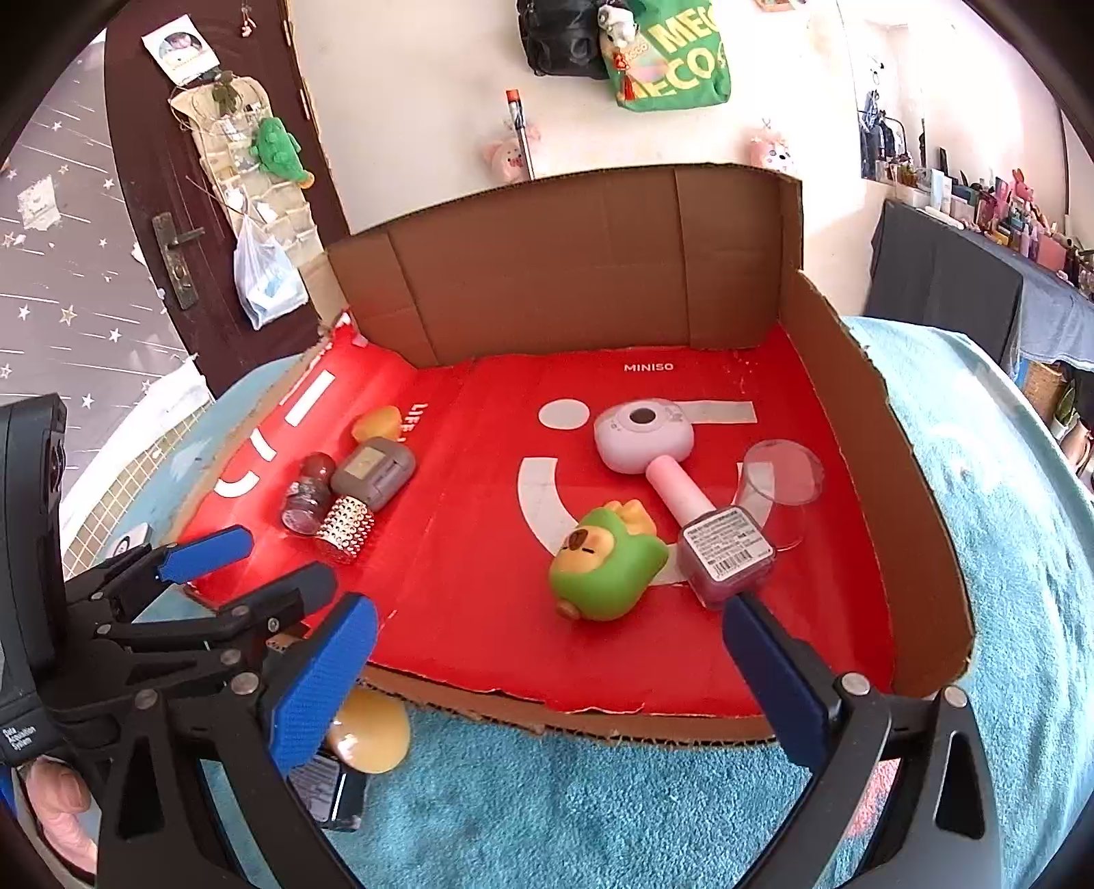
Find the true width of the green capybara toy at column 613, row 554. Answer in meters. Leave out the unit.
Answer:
0.035
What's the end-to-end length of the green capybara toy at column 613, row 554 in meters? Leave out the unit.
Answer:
0.050
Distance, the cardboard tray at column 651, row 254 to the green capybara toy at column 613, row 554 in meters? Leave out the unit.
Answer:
0.208
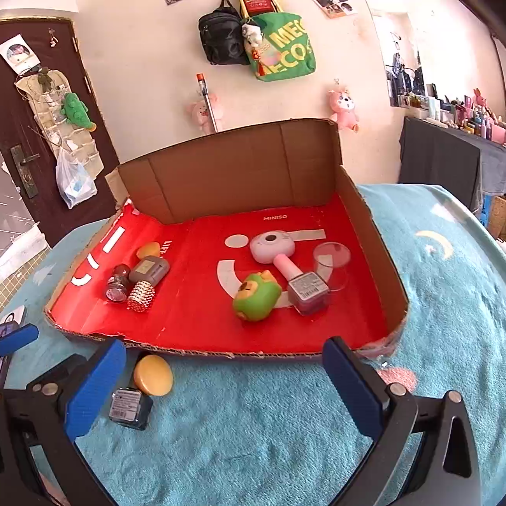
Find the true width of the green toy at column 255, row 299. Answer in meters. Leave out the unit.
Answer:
0.035
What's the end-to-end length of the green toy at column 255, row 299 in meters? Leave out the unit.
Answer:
0.049
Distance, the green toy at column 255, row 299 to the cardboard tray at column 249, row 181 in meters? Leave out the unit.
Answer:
0.213
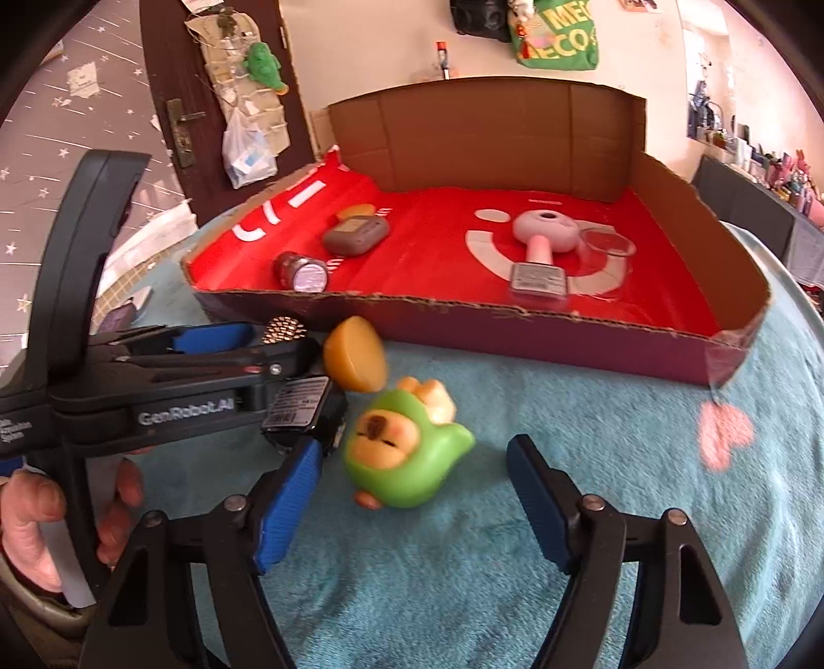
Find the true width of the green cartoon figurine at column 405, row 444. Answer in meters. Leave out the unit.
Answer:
0.036
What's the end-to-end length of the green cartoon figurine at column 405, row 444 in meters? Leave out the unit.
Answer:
0.051
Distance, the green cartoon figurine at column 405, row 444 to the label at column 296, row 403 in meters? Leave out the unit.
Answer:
0.057
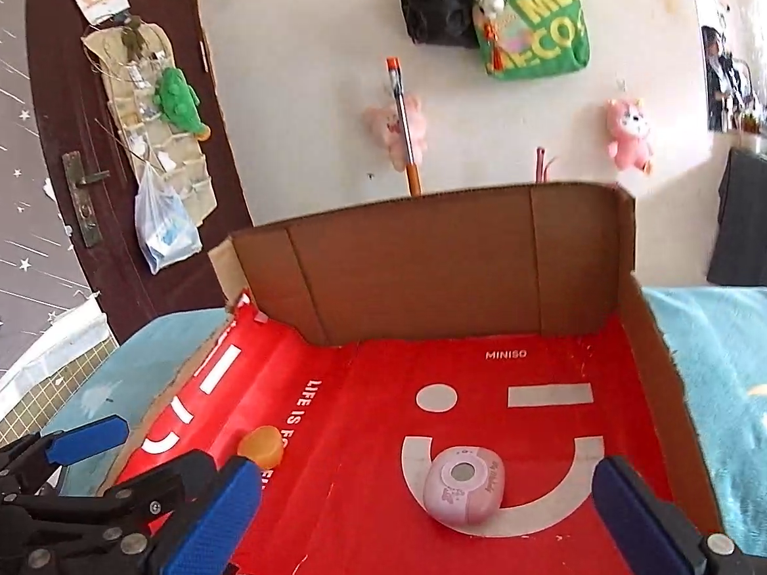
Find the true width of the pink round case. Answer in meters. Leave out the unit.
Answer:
0.046
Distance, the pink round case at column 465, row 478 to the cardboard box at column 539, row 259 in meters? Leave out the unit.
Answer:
0.184
